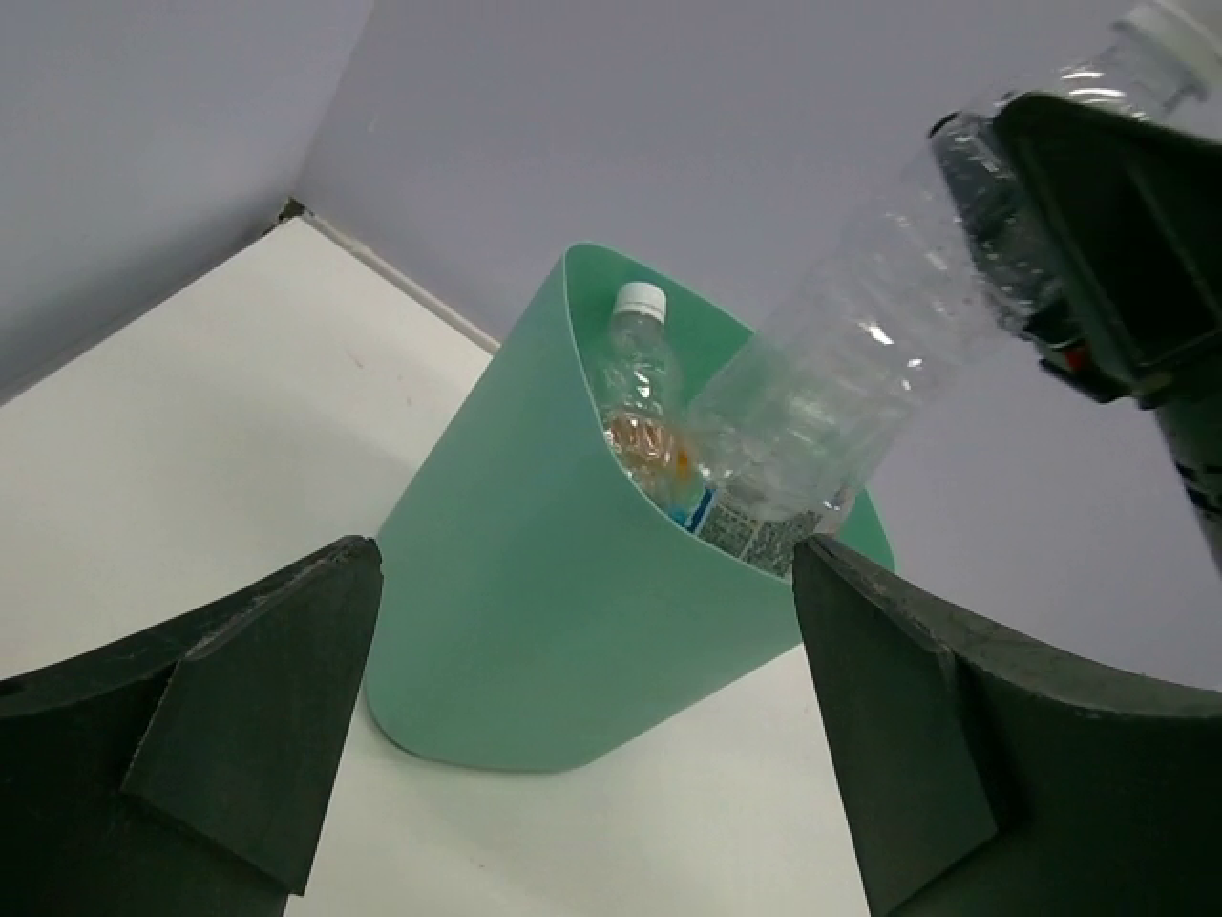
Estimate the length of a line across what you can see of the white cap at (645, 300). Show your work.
Real size ≈ 2.7 cm
Edge pixels: (618, 296), (665, 304)
Size in pixels = sqrt((665 - 618)^2 + (304 - 296)^2) = 48 px
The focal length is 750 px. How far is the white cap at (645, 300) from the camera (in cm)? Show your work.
Distance = focal length * real size / size in pixels = 750 * 2.7 / 48 = 42.2 cm
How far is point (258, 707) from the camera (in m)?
0.100
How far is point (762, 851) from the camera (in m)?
0.568
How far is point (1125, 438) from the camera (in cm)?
74.5
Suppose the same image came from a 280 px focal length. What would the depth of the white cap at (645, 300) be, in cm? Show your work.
Distance = focal length * real size / size in pixels = 280 * 2.7 / 48 = 15.8 cm
